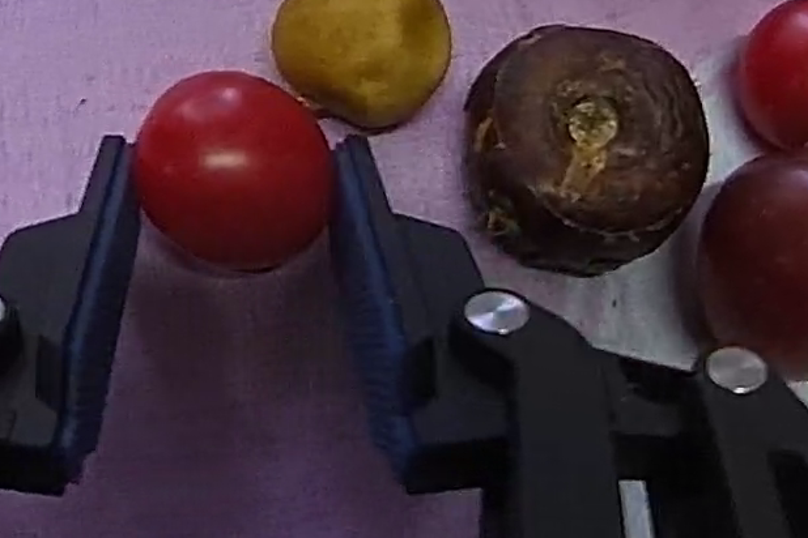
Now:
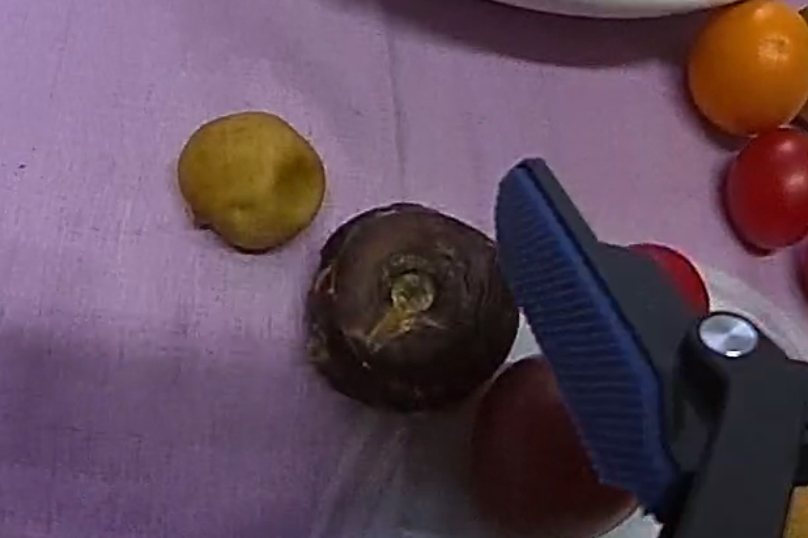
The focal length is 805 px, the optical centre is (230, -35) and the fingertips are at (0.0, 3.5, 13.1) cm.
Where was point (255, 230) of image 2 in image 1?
[388, 99]
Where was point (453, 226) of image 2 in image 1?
[608, 37]
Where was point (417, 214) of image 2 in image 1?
[565, 34]
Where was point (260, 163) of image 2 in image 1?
[378, 14]
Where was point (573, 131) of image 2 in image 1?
out of view
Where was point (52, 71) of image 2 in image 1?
out of view
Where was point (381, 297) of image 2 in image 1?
[559, 137]
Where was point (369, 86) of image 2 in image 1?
out of view
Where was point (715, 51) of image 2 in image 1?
out of view
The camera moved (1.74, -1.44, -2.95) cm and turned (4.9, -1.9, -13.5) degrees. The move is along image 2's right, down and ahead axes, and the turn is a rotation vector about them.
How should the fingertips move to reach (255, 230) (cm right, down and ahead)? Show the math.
Same point in image 1: (388, 99)
Lens distortion: small
With the camera's turn undone = (388, 99) rotated by (-4.9, 1.9, 13.5) degrees = (374, 209)
Disparity in x = 374 - 255 = 119 px
Pixels from centre = 374 - 230 = 144 px
Depth = (focal length * move right - pixels from centre * move ahead) / disparity = (805 * 1.74 - 144 * (-2.95)) / 119 = (1400.7 - (-424.8)) / 119 = 1825.5 / 119 = 15.3 cm
Right of the camera ≈ 0.5 cm
Down from the camera ≈ 5.2 cm
Offset = (right, down, depth) - fingertips = (0.5, 5.2, 15.3) - (0.0, 3.5, 13.1) = (0.5, 1.7, 2.2) cm
Between the fingers? no
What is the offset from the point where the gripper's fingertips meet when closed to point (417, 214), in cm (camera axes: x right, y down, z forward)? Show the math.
Same point in image 1: (565, 34)
Lens distortion: large, but it mostly cancels out here
With the camera's turn undone = (565, 34) rotated by (-4.9, 1.9, 13.5) degrees = (567, 187)
Disparity in x = 567 - 417 = 150 px
Pixels from centre = 567 - 230 = 337 px
Depth = (focal length * move right - pixels from centre * move ahead) / disparity = (805 * 1.74 - 337 * (-2.95)) / 150 = (1400.7 - (-994.15)) / 150 = 2394.85 / 150 = 16.0 cm
Right of the camera ≈ 3.9 cm
Down from the camera ≈ 5.2 cm
Offset = (right, down, depth) - fingertips = (3.9, 5.2, 16.0) - (0.0, 3.5, 13.1) = (3.9, 1.7, 2.9) cm
Between the fingers? no
